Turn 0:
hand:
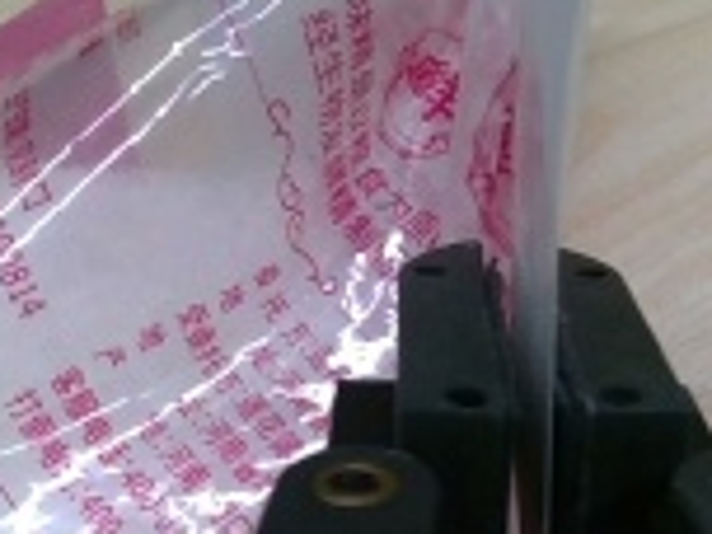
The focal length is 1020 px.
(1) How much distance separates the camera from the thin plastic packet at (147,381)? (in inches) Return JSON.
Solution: {"result_in": 5.7}
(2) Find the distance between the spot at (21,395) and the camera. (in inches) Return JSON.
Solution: {"result_in": 5.7}
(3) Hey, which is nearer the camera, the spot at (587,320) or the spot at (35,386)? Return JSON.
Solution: {"result": "spot at (587,320)"}
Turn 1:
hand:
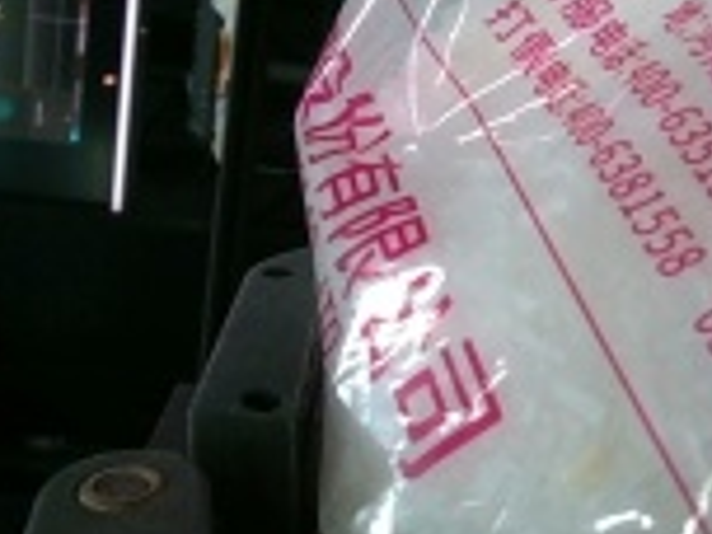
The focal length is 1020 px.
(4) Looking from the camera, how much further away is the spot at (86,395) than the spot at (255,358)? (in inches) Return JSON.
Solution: {"result_in": 81.1}
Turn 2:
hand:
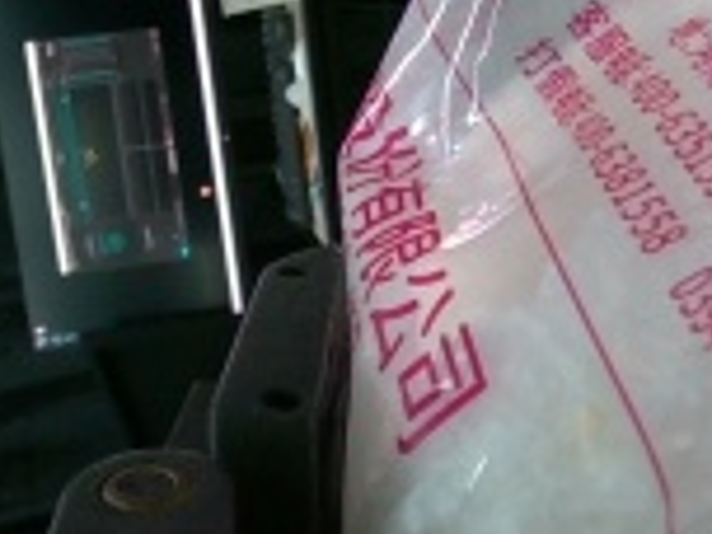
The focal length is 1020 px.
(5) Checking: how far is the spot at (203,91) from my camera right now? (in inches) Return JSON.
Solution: {"result_in": 79.2}
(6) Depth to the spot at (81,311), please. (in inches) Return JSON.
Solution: {"result_in": 83.4}
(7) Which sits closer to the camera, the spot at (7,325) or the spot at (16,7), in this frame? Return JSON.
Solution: {"result": "spot at (16,7)"}
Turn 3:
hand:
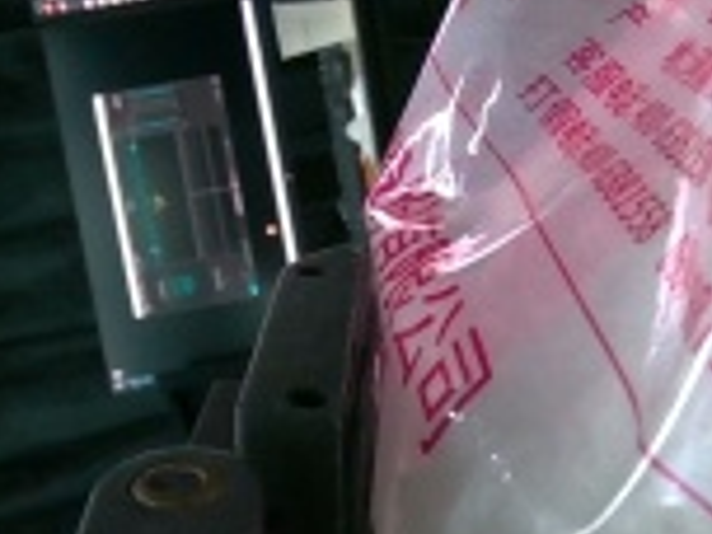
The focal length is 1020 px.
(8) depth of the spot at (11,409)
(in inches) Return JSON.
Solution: {"result_in": 112.3}
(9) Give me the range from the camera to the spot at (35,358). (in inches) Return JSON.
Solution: {"result_in": 111.2}
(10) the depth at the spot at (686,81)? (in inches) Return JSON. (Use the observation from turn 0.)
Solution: {"result_in": 6.9}
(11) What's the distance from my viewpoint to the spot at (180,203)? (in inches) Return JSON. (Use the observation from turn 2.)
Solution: {"result_in": 81.4}
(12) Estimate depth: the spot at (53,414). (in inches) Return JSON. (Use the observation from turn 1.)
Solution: {"result_in": 85.4}
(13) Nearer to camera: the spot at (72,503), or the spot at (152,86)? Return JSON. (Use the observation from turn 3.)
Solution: {"result": "spot at (152,86)"}
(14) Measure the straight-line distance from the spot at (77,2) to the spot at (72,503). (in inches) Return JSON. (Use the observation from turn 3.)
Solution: {"result_in": 57.5}
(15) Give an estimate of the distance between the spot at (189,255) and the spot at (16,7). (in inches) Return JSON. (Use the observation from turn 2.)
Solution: {"result_in": 22.2}
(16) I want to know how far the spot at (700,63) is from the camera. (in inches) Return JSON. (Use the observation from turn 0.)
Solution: {"result_in": 7.0}
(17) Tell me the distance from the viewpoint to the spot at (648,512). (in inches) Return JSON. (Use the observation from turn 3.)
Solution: {"result_in": 2.7}
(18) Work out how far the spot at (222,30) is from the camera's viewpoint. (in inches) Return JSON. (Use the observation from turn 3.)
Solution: {"result_in": 80.4}
